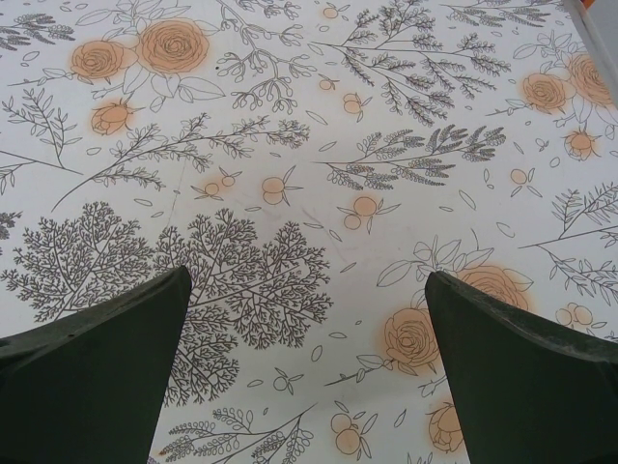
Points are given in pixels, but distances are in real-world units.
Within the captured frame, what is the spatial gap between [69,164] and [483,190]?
8.36 inches

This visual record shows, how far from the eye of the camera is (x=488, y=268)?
0.189m

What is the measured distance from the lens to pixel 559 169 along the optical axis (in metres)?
0.212

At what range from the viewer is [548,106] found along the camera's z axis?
22.6 cm

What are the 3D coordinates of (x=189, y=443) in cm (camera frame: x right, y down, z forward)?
(-4.9, 8.6, 15.2)

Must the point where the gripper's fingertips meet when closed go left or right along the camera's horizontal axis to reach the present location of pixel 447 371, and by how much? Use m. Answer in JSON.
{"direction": "right", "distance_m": 0.048}

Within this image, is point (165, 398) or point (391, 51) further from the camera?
point (391, 51)

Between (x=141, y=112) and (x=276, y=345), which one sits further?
(x=141, y=112)

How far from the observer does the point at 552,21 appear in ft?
0.816

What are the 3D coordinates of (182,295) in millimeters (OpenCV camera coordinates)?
(-48, 25, 143)

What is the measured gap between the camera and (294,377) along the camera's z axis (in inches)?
6.45

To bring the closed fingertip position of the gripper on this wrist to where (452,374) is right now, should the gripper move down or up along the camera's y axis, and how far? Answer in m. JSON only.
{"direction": "down", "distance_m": 0.028}

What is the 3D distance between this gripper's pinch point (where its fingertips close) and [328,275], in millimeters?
32

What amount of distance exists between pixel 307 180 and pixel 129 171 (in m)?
0.088

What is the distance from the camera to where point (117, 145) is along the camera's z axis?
0.626 feet

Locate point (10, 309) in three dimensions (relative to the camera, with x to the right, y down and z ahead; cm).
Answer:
(-13.0, 3.4, 16.2)

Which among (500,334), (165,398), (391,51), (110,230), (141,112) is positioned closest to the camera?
(500,334)

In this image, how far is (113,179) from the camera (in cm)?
18.5

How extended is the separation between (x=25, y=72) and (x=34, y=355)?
0.644 ft

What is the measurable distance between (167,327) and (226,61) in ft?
0.504

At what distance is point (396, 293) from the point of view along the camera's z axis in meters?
0.180

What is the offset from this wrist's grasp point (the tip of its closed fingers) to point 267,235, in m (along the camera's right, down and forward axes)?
(-0.019, -0.017, 0.034)

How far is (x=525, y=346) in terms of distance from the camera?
0.080 m

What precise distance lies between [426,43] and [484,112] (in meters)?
0.056

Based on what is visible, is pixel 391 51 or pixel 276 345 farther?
pixel 391 51

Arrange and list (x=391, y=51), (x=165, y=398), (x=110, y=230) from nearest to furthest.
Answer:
1. (x=165, y=398)
2. (x=110, y=230)
3. (x=391, y=51)

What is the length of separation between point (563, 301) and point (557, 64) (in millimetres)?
152
